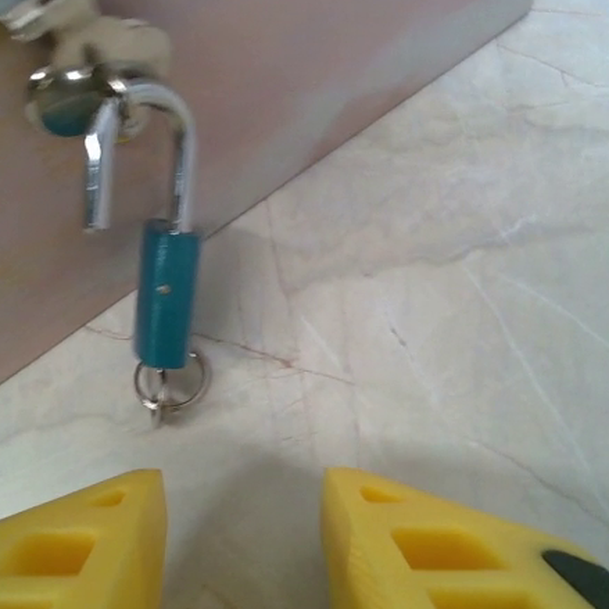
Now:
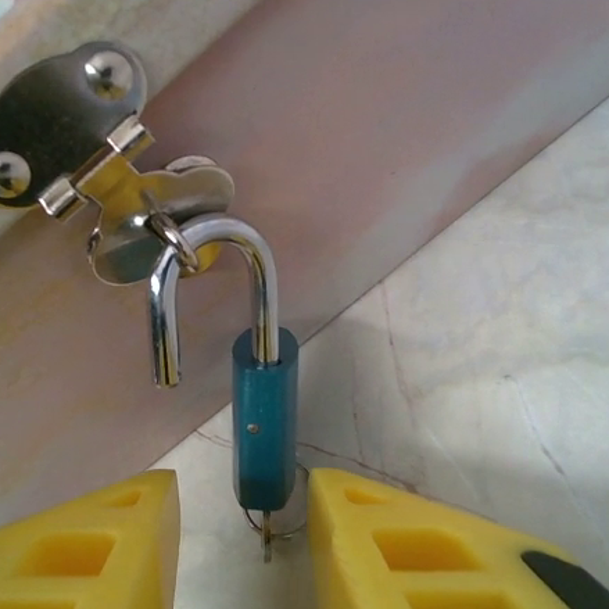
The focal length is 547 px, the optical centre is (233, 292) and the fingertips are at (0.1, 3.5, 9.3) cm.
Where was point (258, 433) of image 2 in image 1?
[169, 294]
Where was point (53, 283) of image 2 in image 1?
out of view
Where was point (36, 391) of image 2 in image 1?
out of view
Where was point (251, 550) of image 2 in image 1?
[142, 425]
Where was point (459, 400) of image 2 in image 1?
[328, 293]
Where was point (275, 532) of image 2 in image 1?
[168, 403]
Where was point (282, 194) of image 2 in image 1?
[202, 88]
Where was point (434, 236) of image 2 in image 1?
[314, 163]
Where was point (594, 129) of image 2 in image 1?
[440, 91]
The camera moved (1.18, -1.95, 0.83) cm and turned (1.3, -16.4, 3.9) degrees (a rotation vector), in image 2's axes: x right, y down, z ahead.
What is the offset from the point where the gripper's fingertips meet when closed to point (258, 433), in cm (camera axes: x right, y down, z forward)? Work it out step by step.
In image 1: (169, 294)
Lens distortion: small
Corrected for the turn = (169, 294) rotated by (-1.3, 16.4, -3.9) degrees = (327, 306)
Disparity in y = 306 − 433 = -127 px
Pixels from centre = 306 − 292 = 14 px
Depth = (focal length × move down − pixels from centre × move ahead) / disparity = (547 × (-1.95) − 14 × 0.83) / (-127) = (-1066.65 − 11.62) / (-127) = -1078.27 / (-127) = 8.5 cm
Right of the camera = (x − centre x) × depth / focal length = (258 − 233) × 8.5 / 547 = 0.4 cm
Down from the camera = (y − centre y) × depth / focal length = (433 − 292) × 8.5 / 547 = 2.2 cm
Offset = (right, down, depth) − fingertips = (0.4, 2.2, 8.5) − (0.1, 3.5, 9.3) = (0.3, -1.3, -0.8) cm
Between the fingers? maybe
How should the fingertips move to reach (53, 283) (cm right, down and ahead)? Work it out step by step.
In image 1: out of view, so can't triangulate
Depth by eye ≈ 7.9 cm
Right of the camera = (x − centre x) × depth / focal length = (53 − 233) × 7.9 / 547 = -2.6 cm
Down from the camera = (y − centre y) × depth / focal length = (283 − 292) × 7.9 / 547 = -0.1 cm
Offset = (right, down, depth) − fingertips = (-2.6, -0.1, 7.9) − (0.1, 3.5, 9.3) = (-2.7, -3.6, -1.4) cm
Between the fingers? no
